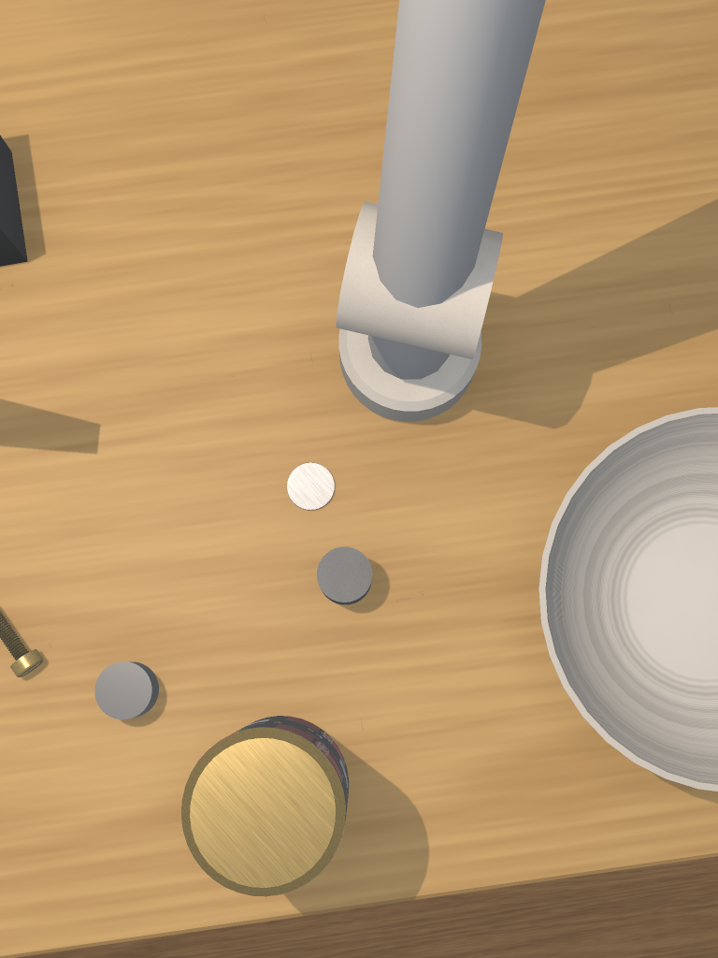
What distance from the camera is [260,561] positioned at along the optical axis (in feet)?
2.12

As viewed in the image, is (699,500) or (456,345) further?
(699,500)

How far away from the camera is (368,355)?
2.054ft

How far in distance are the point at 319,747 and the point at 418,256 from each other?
7.91 inches

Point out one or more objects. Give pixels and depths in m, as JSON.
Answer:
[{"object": "coin", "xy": [310, 486], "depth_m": 0.651}, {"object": "can", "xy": [266, 806], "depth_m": 0.511}]

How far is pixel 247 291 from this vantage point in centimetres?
66.7

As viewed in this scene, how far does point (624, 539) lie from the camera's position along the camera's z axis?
641mm

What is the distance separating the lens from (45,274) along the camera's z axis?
669 mm

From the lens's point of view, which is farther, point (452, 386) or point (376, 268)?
point (452, 386)

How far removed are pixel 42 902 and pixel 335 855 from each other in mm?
144

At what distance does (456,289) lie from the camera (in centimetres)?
50.4

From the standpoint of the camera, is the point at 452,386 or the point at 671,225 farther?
the point at 671,225

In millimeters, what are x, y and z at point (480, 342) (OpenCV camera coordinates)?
(59, -67, 630)

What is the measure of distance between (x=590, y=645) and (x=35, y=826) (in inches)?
11.21

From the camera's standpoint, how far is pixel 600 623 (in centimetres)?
63.2

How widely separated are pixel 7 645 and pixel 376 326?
0.837 feet

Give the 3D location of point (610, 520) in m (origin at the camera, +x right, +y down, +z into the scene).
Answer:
(0.124, 0.020, 0.634)

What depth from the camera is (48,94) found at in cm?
68.2
